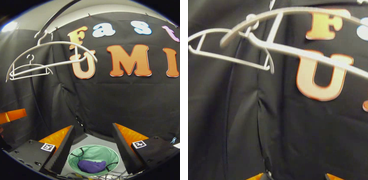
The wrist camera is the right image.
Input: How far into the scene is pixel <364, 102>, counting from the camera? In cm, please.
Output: Around 64.1 centimetres.
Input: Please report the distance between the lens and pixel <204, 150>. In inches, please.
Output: Roughly 22.2 inches.
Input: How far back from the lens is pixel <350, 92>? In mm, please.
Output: I'd say 682 millimetres.
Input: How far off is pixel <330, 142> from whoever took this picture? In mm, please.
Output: About 719 millimetres.
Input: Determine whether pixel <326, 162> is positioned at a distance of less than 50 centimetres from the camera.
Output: no
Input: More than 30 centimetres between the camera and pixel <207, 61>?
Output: yes
